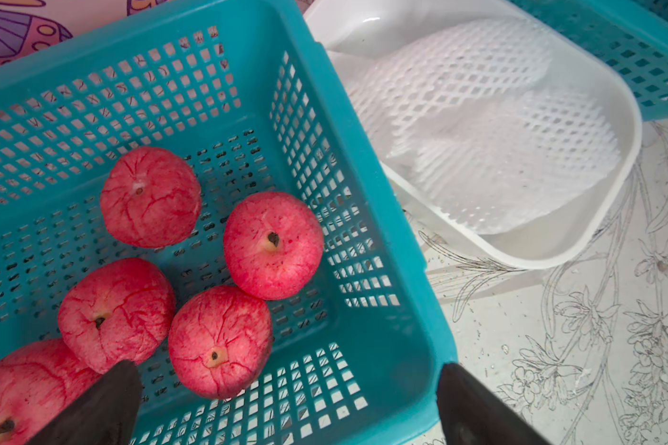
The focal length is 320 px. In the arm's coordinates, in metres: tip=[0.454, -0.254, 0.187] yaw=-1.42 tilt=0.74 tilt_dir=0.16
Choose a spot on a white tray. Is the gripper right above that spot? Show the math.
White tray: pixel (634, 132)
Spot straight below the gripper: (293, 326)
Error right in the image ≈ 0.237 m
Error up in the image ≈ 0.124 m
Image right, in the arm's axes = (cos(yaw), sin(yaw)) = (cos(-1.42), sin(-1.42)) = (0.150, -0.989)
Image up, in the arm's axes = (-sin(yaw), cos(yaw)) = (0.989, 0.150)
Move = error right × image right + error up × image up = 0.237 × (0.150, -0.989) + 0.124 × (0.989, 0.150) = (0.158, -0.216) m
Goal = tip + move = (0.454, -0.254) + (0.158, -0.216) = (0.612, -0.470) m
Length of the move = √(0.158² + (-0.216)²) = 0.268 m
Lined up (within 0.02 m)? 0.268 ≥ 0.02, so no
